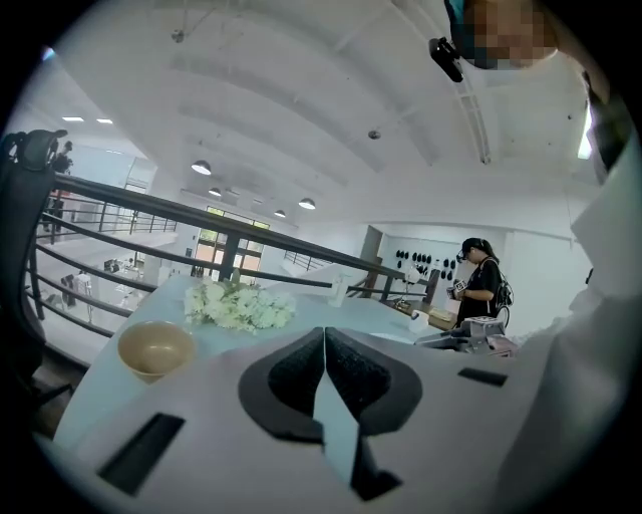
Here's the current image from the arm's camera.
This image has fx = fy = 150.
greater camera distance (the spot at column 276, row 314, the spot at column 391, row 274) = the spot at column 391, row 274
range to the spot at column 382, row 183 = 11.8 ft
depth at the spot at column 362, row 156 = 10.6 ft
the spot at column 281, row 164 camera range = 13.5 ft
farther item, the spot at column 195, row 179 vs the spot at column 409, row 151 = the spot at column 195, row 179
